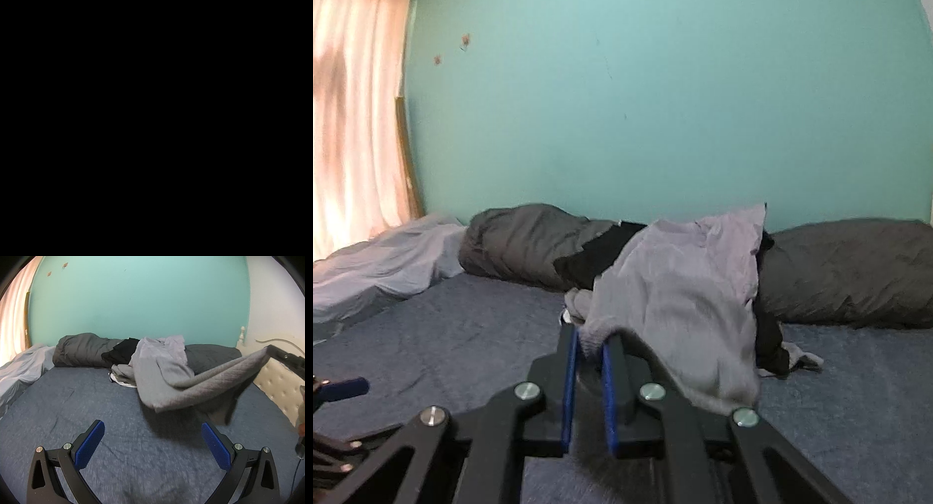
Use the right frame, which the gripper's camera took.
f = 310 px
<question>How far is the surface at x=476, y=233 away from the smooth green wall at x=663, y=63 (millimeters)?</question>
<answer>927</answer>
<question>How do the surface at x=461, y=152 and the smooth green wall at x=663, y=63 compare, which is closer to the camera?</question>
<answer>smooth green wall at x=663, y=63</answer>
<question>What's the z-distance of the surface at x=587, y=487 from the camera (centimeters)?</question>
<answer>36.2</answer>
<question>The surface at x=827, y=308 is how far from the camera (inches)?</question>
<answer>26.3</answer>
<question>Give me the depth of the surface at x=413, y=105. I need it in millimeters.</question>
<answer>1421</answer>
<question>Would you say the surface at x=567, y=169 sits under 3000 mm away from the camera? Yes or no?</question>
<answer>Yes</answer>
